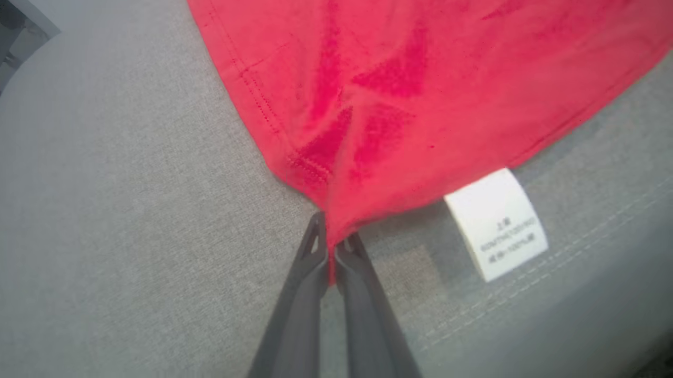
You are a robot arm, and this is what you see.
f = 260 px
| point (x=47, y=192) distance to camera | 17 cm |
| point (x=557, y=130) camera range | 11 cm |
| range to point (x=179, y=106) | 17 cm |
